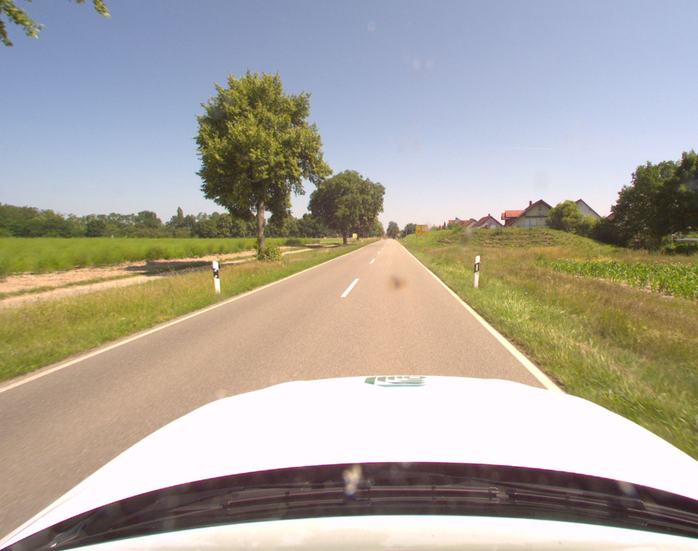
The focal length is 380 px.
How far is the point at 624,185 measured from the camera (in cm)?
4649

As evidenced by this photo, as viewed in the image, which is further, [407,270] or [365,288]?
[407,270]

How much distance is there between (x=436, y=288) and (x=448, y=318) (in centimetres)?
393

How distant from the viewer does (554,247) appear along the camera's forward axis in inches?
1389

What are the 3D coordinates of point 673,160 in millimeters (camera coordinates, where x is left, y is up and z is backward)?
(-37764, 13012, -38687)

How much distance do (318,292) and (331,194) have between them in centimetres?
4715

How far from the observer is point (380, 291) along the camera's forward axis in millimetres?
10289

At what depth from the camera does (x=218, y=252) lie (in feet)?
118

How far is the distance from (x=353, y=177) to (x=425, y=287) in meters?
47.2

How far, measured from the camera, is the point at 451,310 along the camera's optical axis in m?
7.57

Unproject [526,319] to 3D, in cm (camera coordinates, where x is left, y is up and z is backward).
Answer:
(-291, -71, -596)

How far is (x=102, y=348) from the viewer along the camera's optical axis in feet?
19.9

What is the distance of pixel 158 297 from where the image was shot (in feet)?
36.0

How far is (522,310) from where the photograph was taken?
22.2ft

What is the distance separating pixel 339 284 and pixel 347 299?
9.58 feet

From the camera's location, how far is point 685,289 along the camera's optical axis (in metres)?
9.85

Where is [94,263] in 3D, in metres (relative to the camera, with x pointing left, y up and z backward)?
(15.38, 0.88, -24.90)

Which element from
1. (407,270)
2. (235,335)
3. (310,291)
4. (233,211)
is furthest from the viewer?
(233,211)

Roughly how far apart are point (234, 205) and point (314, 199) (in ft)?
119

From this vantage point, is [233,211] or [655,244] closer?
[233,211]

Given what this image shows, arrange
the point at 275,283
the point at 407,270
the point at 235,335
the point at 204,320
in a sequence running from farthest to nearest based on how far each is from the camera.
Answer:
1. the point at 407,270
2. the point at 275,283
3. the point at 204,320
4. the point at 235,335

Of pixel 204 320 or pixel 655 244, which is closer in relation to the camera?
pixel 204 320

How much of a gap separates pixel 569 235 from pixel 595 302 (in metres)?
42.5
